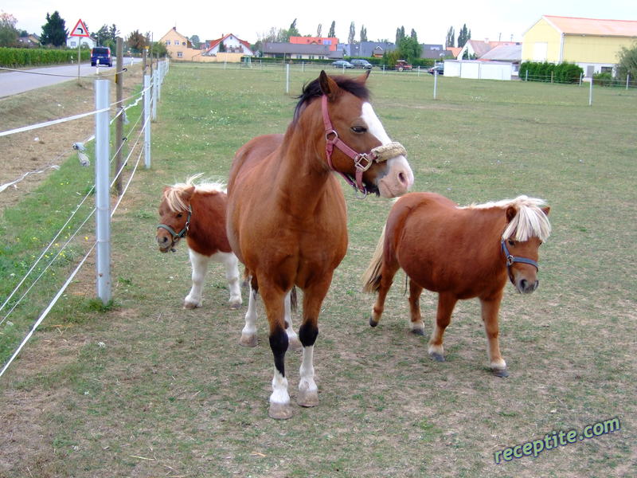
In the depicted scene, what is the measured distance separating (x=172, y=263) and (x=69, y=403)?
316cm

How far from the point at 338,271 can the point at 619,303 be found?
9.19 feet

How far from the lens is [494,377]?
4445 mm

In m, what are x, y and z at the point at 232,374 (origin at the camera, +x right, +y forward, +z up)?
(-0.62, 4.39, -0.97)

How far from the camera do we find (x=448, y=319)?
4617 millimetres

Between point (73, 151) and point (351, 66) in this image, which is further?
point (351, 66)

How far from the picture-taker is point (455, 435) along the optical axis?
3.62m

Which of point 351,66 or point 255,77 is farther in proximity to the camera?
point 351,66

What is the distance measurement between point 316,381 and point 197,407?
0.89 metres

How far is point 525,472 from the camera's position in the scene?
3.26 m

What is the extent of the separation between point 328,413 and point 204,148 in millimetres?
11070

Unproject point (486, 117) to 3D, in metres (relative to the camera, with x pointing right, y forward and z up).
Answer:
(6.33, 22.86, 4.56)

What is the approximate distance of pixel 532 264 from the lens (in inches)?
160

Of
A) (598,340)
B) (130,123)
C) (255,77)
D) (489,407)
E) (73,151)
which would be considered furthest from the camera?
(255,77)

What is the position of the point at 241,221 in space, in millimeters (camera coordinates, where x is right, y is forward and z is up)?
(-516, 4082, 120)

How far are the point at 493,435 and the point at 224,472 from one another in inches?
63.1

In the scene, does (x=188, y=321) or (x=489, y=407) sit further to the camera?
(x=188, y=321)

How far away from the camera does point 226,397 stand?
4.04 metres

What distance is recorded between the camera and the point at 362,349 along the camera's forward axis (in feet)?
16.0

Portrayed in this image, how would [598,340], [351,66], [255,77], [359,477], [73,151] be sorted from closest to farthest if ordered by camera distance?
[359,477]
[598,340]
[73,151]
[255,77]
[351,66]

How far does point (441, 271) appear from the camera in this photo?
177 inches

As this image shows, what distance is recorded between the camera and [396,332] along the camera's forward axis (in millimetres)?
5270

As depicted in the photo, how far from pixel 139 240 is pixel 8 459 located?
4.39 meters
